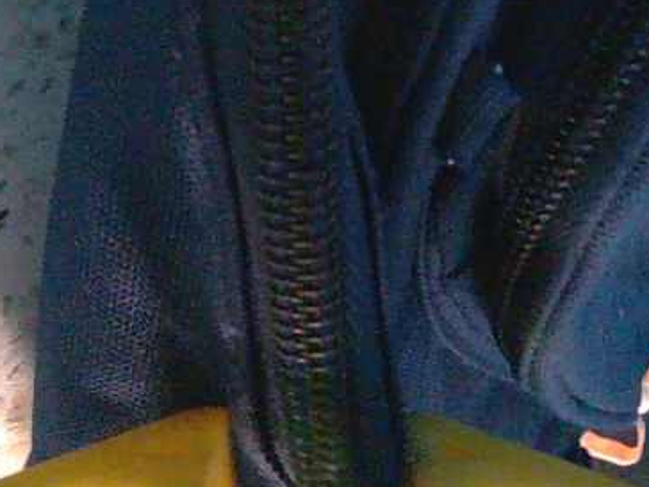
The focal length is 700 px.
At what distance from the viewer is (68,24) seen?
0.284 ft

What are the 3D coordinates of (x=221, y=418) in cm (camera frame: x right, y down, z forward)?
(-1.3, 2.1, 8.6)

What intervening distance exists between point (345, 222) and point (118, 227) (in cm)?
2.7

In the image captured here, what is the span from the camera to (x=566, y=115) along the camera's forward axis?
9.2cm

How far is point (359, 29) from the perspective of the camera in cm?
8.7

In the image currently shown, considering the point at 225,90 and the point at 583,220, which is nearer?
the point at 225,90

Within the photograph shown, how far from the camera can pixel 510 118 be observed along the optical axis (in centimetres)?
9.5

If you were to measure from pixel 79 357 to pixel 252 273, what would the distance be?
2.8cm

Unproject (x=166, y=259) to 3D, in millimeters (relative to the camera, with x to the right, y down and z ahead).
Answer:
(-19, 2, 82)

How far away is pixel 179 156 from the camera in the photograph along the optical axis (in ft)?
0.25

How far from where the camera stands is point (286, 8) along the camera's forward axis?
6.6cm

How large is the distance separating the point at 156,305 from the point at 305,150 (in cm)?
2.9

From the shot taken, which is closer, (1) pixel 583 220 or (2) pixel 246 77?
(2) pixel 246 77

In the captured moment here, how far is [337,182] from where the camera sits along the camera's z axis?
0.07 meters

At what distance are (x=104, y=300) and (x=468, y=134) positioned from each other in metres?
0.05

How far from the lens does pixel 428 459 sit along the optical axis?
0.08 meters

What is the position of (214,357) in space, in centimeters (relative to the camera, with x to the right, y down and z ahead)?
(-1.3, 1.4, 8.5)

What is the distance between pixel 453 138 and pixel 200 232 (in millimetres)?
37

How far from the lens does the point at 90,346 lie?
3.45 inches
